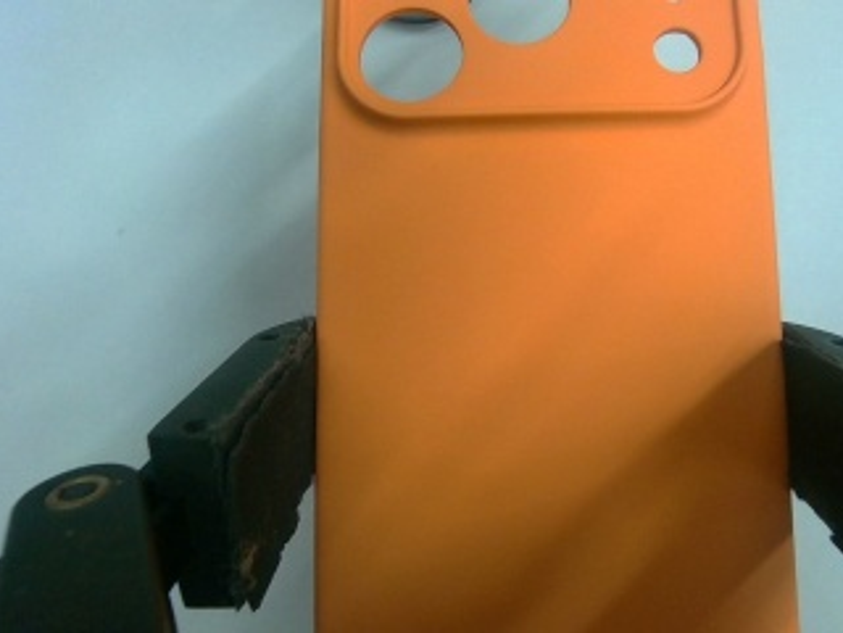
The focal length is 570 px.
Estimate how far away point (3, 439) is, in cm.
13.7
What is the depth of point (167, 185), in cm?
15.0
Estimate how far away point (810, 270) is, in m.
0.17
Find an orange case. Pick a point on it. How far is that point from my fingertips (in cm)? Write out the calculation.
Where the fingertips would meet: pixel (544, 354), depth ~ 11.4 cm
Orange case: pixel (551, 436), depth ~ 8.2 cm
Forward = object depth - fingertip depth = 8.2 - 11.4 = -3.2 cm
Right of the fingertips ~ -0.2 cm
Down from the fingertips ~ 1.0 cm
Straight-line distance = sqrt(forward**2 + right**2 + down**2) = sqrt((-3.2)**2 + (-0.2)**2 + 1.0**2) = 3.4 cm
